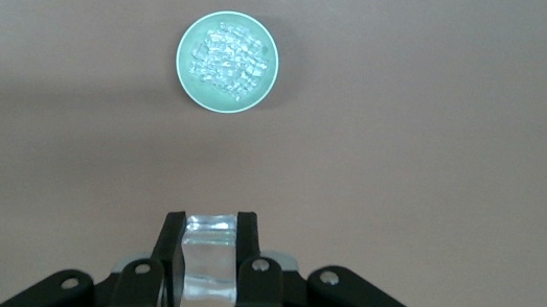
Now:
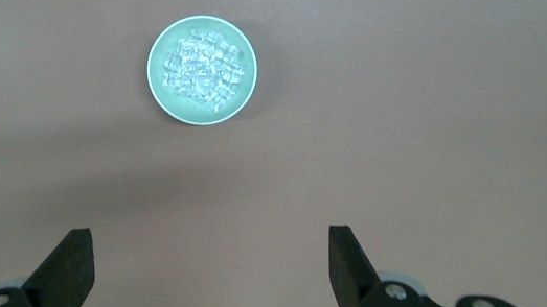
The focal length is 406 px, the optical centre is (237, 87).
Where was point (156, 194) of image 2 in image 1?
[176, 170]
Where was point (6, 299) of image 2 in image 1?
on the gripper
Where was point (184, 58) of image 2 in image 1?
[211, 49]
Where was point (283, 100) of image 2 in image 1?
[301, 95]
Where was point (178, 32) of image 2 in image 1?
[207, 24]
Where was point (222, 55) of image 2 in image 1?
[247, 49]
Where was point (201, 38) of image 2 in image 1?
[228, 31]
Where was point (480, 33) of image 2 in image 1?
[503, 48]
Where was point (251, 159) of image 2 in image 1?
[266, 147]
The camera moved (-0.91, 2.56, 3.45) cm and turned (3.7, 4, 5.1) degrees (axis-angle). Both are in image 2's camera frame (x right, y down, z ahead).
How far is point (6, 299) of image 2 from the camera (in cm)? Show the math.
Match in image 1: it moves with the camera, so can't triangulate
Depth by eye ≈ 10.3 cm
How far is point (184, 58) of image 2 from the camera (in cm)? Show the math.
Match in image 1: (211, 49)
Lens distortion: small
Corrected for the turn = (211, 49) rotated by (-3.7, -4, -5.1) degrees = (180, 79)
Parallax in y = 79 - 58 = 21 px
Pixels from centre = 79 - 87 = -8 px
Depth = (focal length × move down - pixels from centre × move ahead) / parallax = (406 × 2.56 - (-8) × 3.45) / 21 = (1039.36 - (-27.6)) / 21 = 1066.96 / 21 = 50.8 cm
